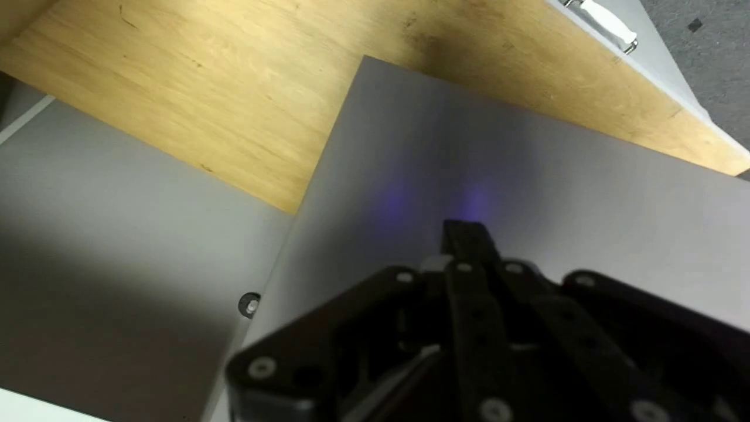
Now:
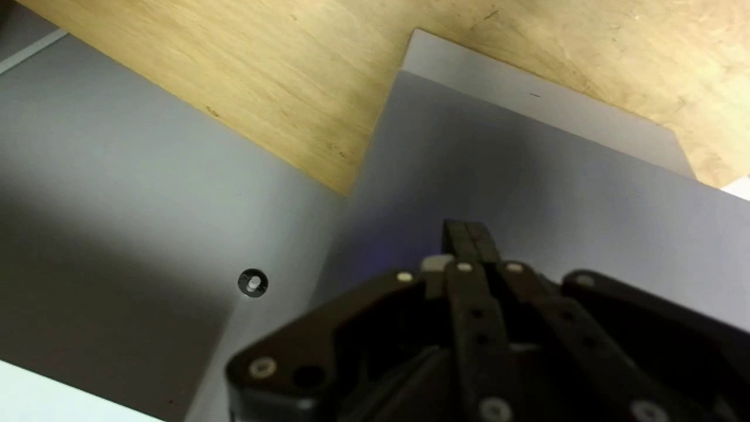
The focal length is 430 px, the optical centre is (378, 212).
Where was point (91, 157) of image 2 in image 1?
[101, 202]
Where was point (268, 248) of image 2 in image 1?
[262, 274]
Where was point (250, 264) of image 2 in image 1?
[247, 288]
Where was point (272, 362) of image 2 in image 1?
on the gripper
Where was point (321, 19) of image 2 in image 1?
[293, 99]
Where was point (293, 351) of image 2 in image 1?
on the gripper
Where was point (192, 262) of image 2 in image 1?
[195, 291]
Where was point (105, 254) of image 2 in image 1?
[119, 290]
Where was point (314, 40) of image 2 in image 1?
[289, 114]
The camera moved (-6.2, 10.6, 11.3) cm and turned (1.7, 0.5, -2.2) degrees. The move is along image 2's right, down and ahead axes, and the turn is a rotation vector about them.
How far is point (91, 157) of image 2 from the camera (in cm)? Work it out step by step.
Same point in image 1: (101, 202)
Lens distortion: small
Without the rotation = (101, 202) rotated by (-1.7, -0.5, 2.2) degrees = (96, 204)
Disparity in y = 204 - 157 = 47 px
Pixels from centre = 204 - 212 = -8 px
Depth = (focal length · move down - pixels from centre · move ahead) / disparity = (430 · 10.6 - (-8) · 11.3) / 47 = (4558 - (-90.4)) / 47 = 4648.4 / 47 = 98.9 cm
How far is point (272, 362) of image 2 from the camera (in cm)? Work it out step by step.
Same point in image 1: it moves with the camera, so can't triangulate
Estimated depth ≈ 8.8 cm
